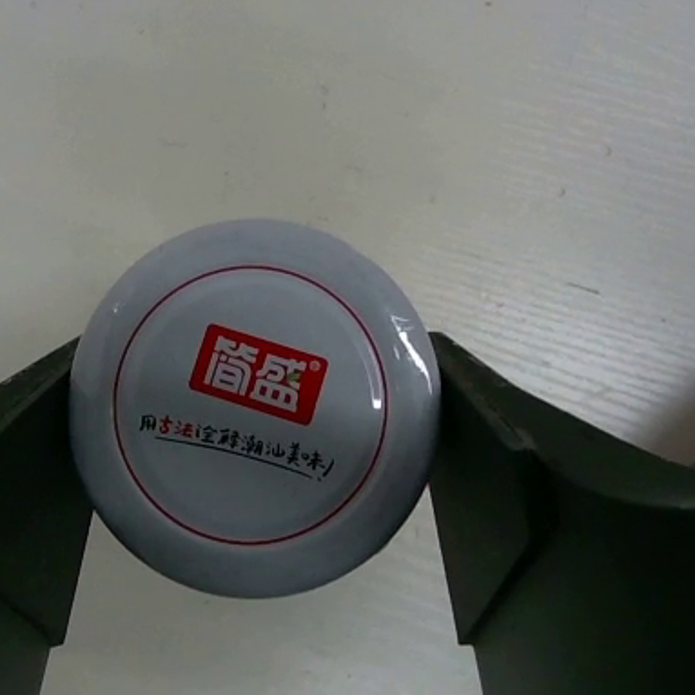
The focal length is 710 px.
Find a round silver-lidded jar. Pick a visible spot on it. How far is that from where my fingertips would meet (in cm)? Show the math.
Where the fingertips would meet: pixel (263, 348), depth ≈ 14.9 cm
Round silver-lidded jar: pixel (256, 385), depth ≈ 11.1 cm
Forward = object depth − fingertip depth = 11.1 − 14.9 = -3.8 cm
Right of the fingertips ≈ 0.0 cm
Down from the fingertips ≈ 0.2 cm
Distance = √(forward² + right² + down²) = √((-3.8)² + 0.0² + 0.2²) = 3.8 cm
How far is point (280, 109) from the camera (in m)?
0.223
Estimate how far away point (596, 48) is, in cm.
22.4
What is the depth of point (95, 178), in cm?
22.1
